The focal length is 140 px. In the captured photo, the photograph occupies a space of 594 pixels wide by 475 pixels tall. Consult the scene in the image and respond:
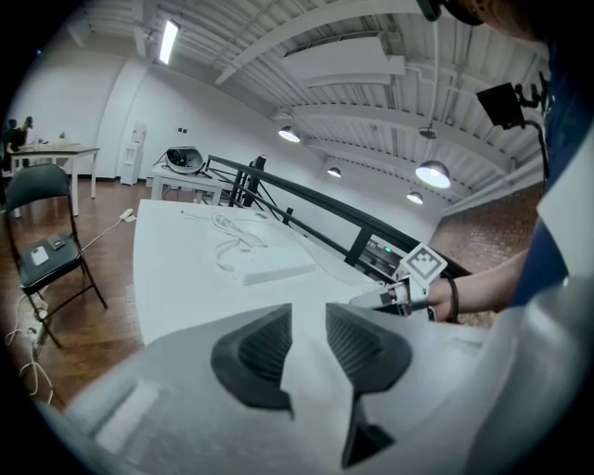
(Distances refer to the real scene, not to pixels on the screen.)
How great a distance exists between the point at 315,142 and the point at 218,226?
480.6cm

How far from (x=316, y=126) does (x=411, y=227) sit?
4.119 m

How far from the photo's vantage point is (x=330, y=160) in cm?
504.5

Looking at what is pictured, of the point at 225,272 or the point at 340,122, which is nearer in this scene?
the point at 225,272

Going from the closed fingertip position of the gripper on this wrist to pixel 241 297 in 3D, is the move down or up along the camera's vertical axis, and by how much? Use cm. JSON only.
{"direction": "down", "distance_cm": 5.4}

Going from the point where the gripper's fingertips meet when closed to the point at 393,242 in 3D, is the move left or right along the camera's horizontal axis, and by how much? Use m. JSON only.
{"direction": "right", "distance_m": 0.410}

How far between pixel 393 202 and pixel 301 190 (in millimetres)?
4361

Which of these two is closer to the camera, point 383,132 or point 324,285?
point 324,285

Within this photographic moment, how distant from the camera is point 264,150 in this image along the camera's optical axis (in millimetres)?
3581

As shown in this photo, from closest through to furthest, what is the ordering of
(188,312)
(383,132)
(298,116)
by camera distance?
(188,312), (383,132), (298,116)

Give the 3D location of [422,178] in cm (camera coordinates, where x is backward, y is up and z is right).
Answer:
(-147.8, 78.2, 166.7)

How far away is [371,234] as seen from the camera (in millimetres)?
631

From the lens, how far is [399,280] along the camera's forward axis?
8.54 inches

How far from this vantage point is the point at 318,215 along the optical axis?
190.03 inches

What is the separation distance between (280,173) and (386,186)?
352.1 cm

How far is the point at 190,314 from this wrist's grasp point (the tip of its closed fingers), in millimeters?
175

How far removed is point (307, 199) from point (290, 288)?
2.128 feet

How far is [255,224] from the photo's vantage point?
0.563 m

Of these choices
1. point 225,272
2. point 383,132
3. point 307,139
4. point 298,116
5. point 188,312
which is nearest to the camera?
point 188,312

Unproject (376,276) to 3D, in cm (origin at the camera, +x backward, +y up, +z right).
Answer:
(-63.5, -20.4, 37.6)

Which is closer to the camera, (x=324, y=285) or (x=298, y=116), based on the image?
(x=324, y=285)

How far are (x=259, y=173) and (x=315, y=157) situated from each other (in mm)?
4705

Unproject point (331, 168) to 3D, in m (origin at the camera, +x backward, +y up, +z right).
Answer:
(-4.199, 2.169, 0.987)

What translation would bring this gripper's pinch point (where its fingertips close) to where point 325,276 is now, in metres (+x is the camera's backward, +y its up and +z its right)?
(-0.295, -0.071, 0.064)

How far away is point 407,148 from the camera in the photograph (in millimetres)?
2262

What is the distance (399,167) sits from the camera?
9.215ft

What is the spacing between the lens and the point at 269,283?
0.286 meters
